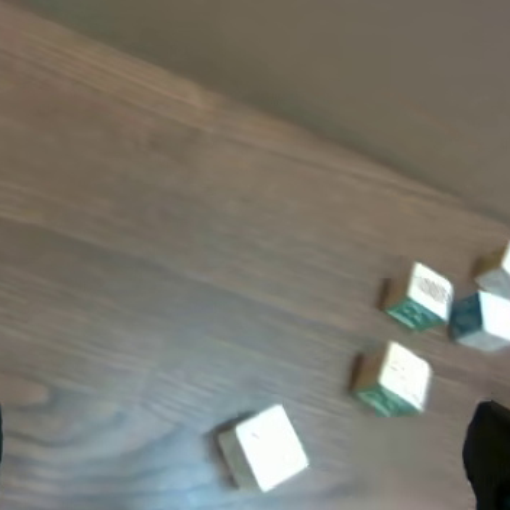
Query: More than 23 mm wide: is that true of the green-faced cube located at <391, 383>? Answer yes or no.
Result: yes
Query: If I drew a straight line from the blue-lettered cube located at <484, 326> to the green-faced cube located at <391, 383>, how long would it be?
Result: 94 mm
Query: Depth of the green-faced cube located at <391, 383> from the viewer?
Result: 271 mm
